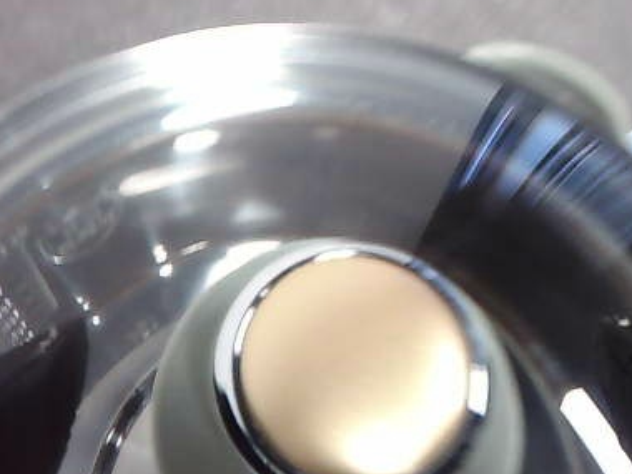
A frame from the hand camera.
Prompt: How far in front of the tool tip does the lid seen at (108, 195) sit along the tool axis, ignoring sideways offset?
Response: 9.0 cm

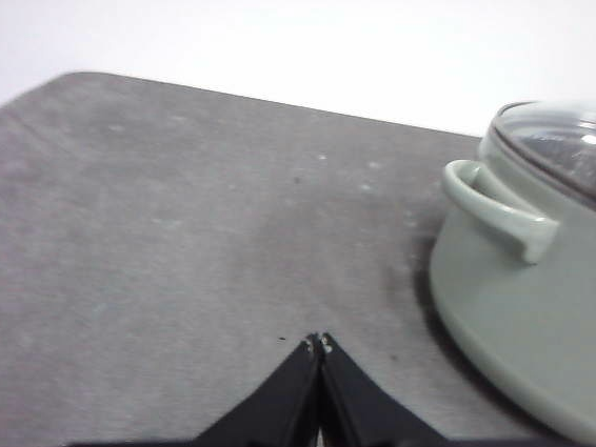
Prompt: How far in front of the tool tip does the lid sit along the tool axis, ignoring sideways offset?
Response: 26.1 cm

